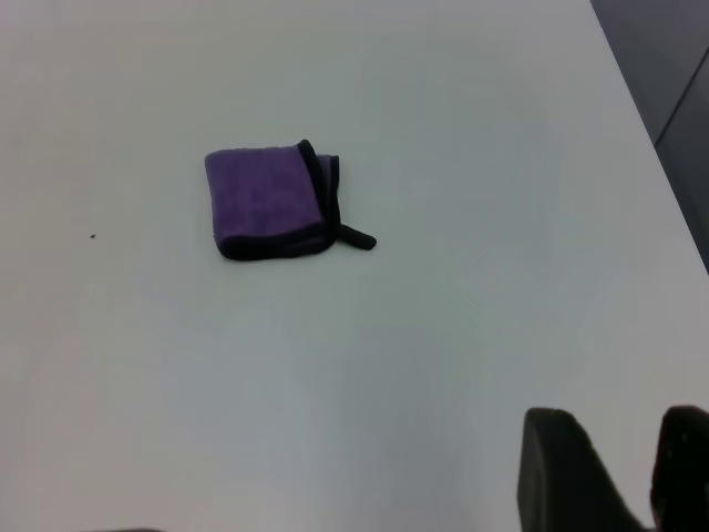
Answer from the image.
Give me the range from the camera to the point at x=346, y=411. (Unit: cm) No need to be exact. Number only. 50
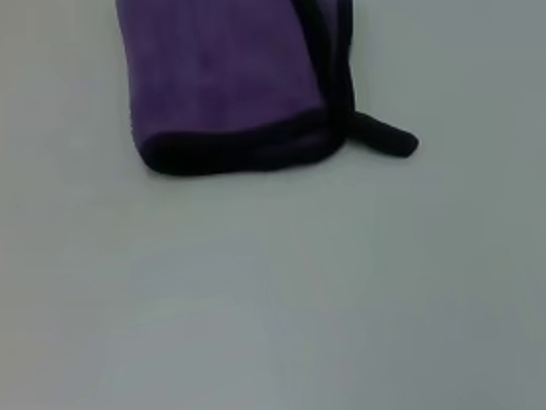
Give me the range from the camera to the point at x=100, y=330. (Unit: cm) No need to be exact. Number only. 53
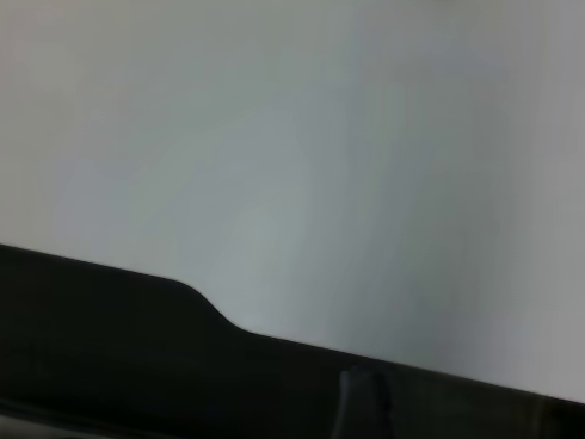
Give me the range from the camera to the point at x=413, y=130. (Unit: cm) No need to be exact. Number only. 53
